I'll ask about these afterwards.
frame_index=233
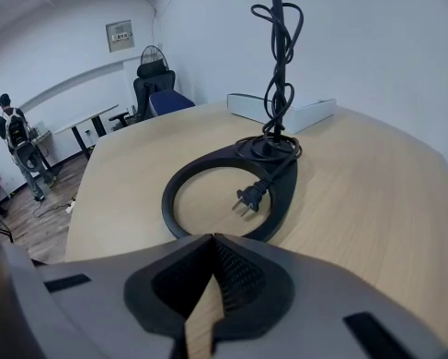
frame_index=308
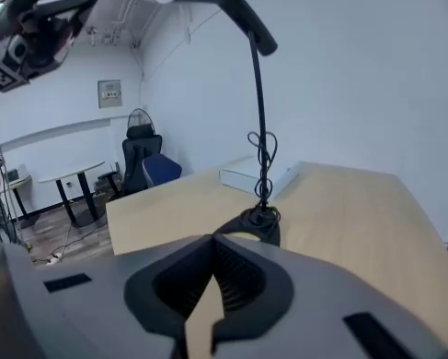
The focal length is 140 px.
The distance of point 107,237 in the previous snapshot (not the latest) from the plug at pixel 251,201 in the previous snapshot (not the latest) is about 0.17 m.
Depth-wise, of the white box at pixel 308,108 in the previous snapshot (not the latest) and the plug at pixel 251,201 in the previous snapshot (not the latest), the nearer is the plug.
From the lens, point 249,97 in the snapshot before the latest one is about 0.34 m away.
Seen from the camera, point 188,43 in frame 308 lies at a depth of 1.13 m.
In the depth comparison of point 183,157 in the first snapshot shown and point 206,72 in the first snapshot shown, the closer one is point 183,157 in the first snapshot shown.
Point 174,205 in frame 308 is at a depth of 0.45 m.
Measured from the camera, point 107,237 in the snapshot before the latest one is 0.13 m away.
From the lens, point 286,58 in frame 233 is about 0.12 m away.
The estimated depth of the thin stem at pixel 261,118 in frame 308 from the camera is 0.26 m.
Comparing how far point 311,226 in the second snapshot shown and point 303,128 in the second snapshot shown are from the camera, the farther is point 303,128 in the second snapshot shown.
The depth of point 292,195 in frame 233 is 0.14 m.
